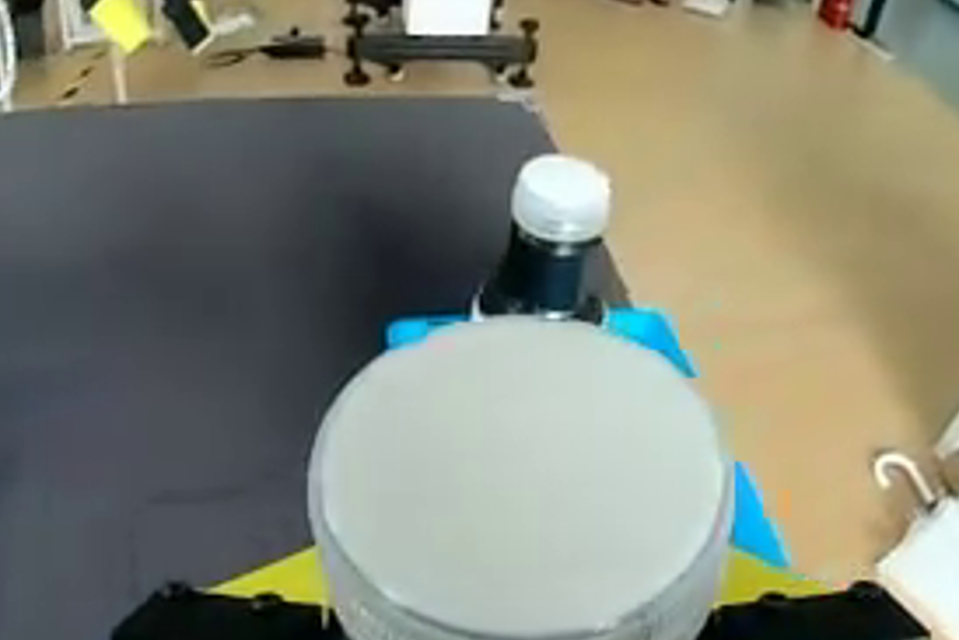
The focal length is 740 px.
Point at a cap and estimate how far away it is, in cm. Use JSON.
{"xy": [561, 204], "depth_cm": 30.0}
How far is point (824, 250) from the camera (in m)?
2.140
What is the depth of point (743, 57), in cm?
330.4
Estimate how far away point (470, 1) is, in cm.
248.1
